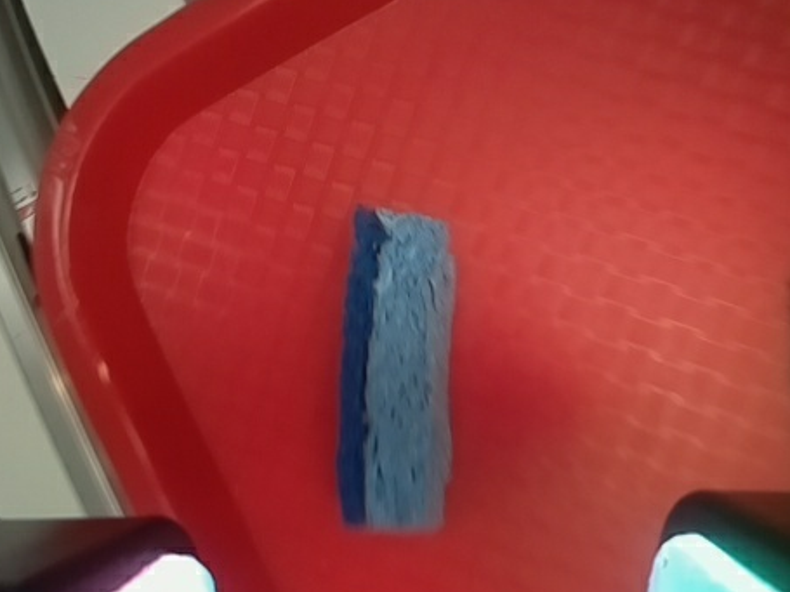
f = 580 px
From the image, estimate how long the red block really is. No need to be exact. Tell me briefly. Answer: This photo doesn't show any red block.
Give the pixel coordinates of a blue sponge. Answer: x=395, y=367
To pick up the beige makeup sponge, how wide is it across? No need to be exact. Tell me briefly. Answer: No beige makeup sponge in view, so I can't say.
